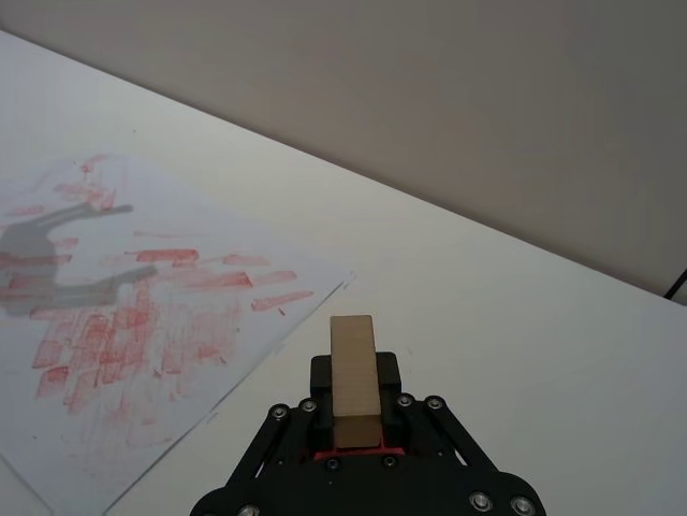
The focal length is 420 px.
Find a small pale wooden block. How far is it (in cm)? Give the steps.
Position in the image: (354, 376)
Opposite edges: (353, 315), (358, 447)
Size in the image = sqrt((358 - 353)**2 + (447 - 315)**2) = 132 px
Real size ~ 4.8 cm
Depth = focal length * real size / size in the image = 420 * 4.8 / 132 = 15.3 cm
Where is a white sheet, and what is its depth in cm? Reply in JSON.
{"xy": [119, 312], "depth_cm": 25.4}
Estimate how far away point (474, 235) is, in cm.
34.6
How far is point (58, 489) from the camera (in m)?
0.177
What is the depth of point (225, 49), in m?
0.434
